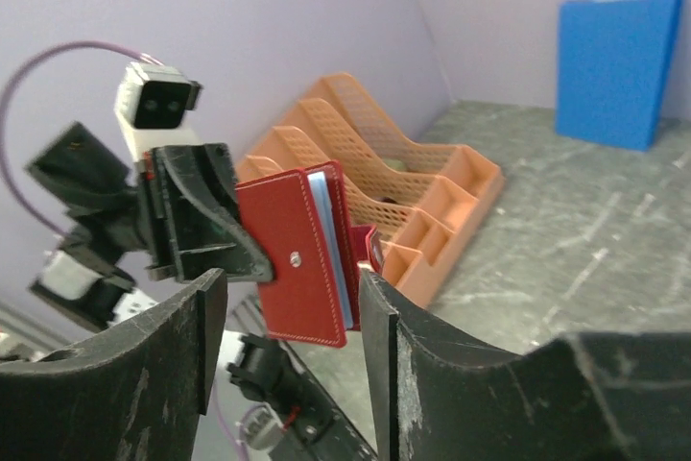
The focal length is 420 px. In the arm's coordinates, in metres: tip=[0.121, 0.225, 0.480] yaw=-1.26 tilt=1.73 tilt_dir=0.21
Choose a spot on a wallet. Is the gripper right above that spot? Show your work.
Wallet: pixel (297, 223)
Where the gripper would land: below the image
Error right in the image ≈ -0.021 m
Error up in the image ≈ 0.084 m
Image right, in the arm's axes = (cos(yaw), sin(yaw)) = (cos(-1.26), sin(-1.26)) = (0.306, -0.952)
Image up, in the arm's axes = (-sin(yaw), cos(yaw)) = (0.952, 0.306)
Move = error right × image right + error up × image up = -0.021 × (0.306, -0.952) + 0.084 × (0.952, 0.306) = (0.074, 0.046) m
New position = tip + move = (0.121, 0.225) + (0.074, 0.046) = (0.195, 0.271) m
Length of the move = √(0.074² + 0.046²) = 0.087 m
Lined up (within 0.02 m)? 0.087 ≥ 0.02, so no
